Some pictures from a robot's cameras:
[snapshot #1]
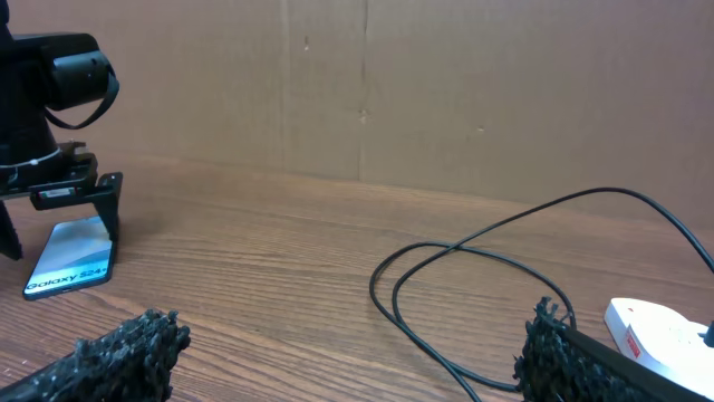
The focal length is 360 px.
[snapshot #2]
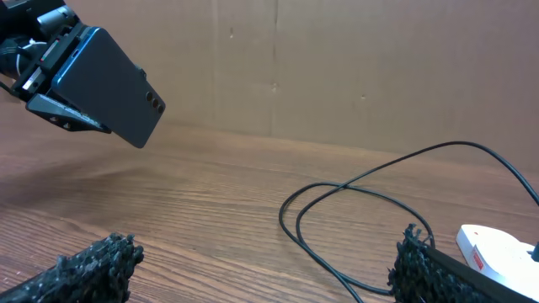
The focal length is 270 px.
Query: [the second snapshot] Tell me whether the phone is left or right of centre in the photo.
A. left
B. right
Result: A.
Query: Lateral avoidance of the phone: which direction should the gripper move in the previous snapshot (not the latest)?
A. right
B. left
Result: A.
